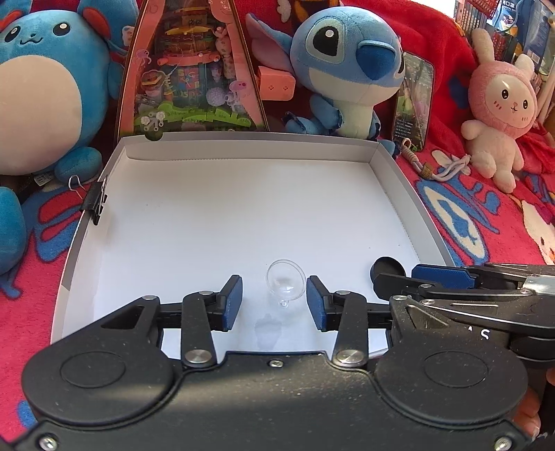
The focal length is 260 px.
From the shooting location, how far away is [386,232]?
0.240 m

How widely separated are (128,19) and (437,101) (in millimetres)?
489

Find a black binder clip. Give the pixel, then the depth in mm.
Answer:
[95,203], 169 mm

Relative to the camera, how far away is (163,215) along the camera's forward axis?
0.212m

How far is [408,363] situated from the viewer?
52 mm

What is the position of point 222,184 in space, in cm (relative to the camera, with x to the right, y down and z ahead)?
(-5.2, -3.3, 24.8)

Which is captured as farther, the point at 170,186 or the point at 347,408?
the point at 170,186

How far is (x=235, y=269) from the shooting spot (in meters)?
0.191

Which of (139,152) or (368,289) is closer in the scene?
(368,289)

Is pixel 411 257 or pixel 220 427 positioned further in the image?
pixel 411 257

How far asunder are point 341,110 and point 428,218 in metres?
0.153

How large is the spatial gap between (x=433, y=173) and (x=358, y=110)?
15.7 centimetres

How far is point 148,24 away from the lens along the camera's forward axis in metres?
0.156

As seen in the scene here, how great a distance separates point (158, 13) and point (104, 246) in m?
0.204

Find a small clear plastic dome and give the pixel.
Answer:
(286, 281)

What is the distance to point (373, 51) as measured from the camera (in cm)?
20.6

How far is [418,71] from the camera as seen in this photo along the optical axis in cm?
32.8

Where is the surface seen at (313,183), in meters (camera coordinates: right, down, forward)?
(0.040, -0.037, 0.268)

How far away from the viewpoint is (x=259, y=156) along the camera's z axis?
278 millimetres

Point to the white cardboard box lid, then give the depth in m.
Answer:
(243, 215), 0.227 m
